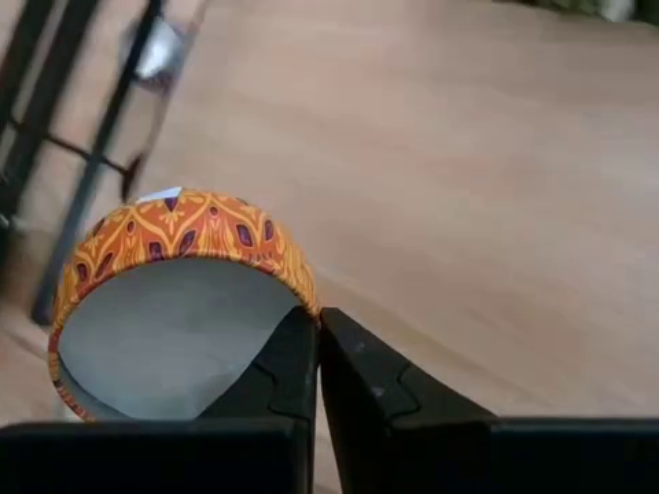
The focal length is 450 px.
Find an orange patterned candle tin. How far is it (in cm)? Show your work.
Position in the image: (187, 279)
Edge pixels: (58, 392), (270, 218)
Span in the image = √((270 - 58)² + (392 - 218)²) = 274 px
True span ≈ 6.6 cm
Depth = focal length · true span / span in the image = 450 · 6.6 / 274 = 10.8 cm
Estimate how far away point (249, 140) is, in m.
0.207
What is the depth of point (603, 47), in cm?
16.4
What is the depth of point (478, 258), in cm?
17.0
